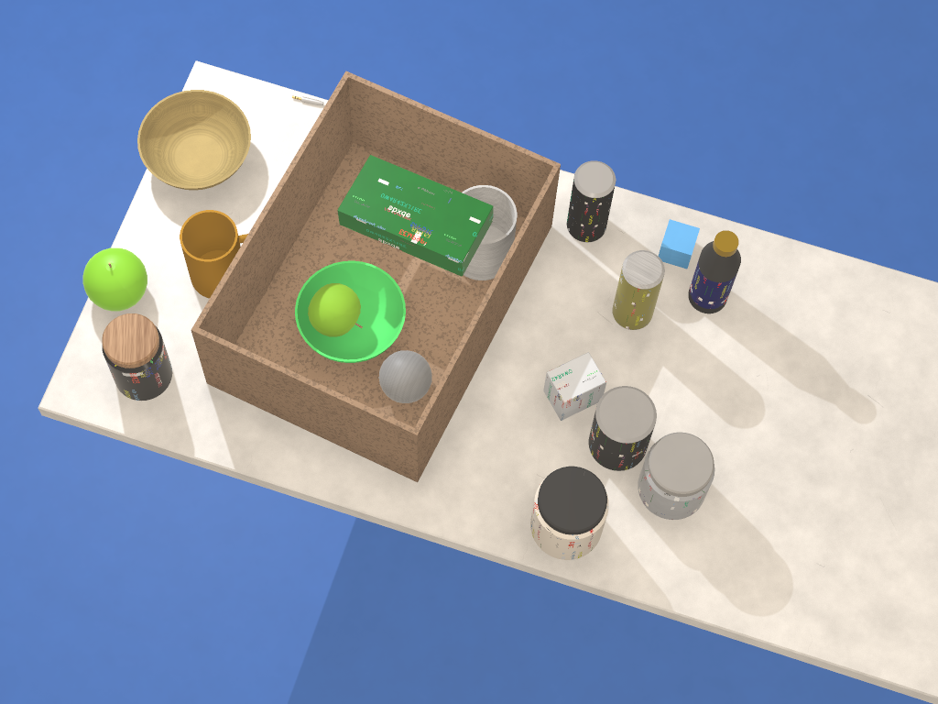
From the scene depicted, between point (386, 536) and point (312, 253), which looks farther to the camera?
point (386, 536)

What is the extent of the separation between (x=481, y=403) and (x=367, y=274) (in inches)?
8.79

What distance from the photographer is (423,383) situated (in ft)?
7.36

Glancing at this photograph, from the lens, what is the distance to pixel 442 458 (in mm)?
2263

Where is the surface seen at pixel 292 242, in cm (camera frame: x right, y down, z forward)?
(-23.1, -14.4, 236.4)

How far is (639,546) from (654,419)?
16.7cm

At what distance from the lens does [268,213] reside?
2.21m

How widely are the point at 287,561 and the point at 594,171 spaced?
40.91 inches

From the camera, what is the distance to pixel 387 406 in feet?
7.50

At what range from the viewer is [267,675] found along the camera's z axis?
2.93 m

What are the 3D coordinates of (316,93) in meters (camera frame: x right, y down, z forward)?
(-0.284, -0.483, 3.360)

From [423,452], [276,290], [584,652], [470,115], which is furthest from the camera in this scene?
[470,115]

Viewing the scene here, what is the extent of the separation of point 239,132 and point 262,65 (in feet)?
3.30

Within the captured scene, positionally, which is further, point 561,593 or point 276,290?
point 561,593

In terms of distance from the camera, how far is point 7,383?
311.9 cm

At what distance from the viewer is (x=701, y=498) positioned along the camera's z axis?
85.95 inches

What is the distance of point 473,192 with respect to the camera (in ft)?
7.54
